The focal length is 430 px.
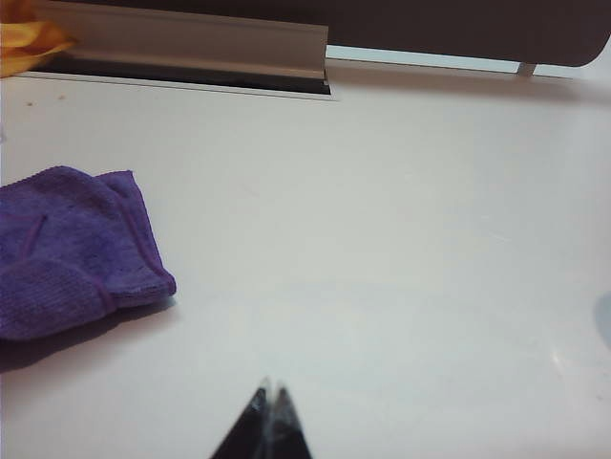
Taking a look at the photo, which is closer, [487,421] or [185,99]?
[487,421]

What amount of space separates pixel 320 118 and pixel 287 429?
358 millimetres

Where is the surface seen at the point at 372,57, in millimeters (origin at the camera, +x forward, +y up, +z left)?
(673, 267, -92)

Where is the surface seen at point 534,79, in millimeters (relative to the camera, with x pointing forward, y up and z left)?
(671, 232, -340)

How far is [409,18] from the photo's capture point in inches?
23.94

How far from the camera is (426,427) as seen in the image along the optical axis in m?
0.220

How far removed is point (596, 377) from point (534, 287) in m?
0.072

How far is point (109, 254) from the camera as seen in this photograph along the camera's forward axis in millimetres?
279

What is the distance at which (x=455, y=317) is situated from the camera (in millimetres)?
278

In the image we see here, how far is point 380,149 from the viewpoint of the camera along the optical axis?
44.6 centimetres

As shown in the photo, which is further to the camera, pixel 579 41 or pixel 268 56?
pixel 579 41

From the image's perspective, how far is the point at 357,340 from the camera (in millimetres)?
257

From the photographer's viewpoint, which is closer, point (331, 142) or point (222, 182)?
point (222, 182)

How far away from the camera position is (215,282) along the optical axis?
0.281m

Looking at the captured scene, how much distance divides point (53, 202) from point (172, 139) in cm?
14.2

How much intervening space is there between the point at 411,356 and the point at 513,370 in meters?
0.059

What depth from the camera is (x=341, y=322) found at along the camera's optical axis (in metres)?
0.266
